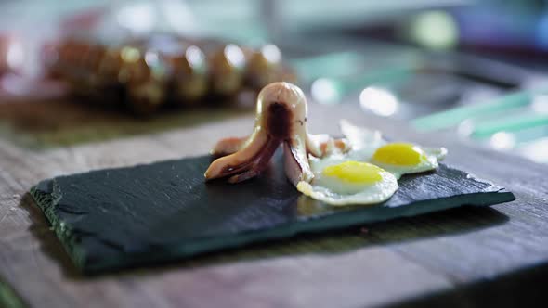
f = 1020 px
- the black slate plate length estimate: 205 millimetres
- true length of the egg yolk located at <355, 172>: 27 millimetres
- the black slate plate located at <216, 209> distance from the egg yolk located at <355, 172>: 66 millimetres
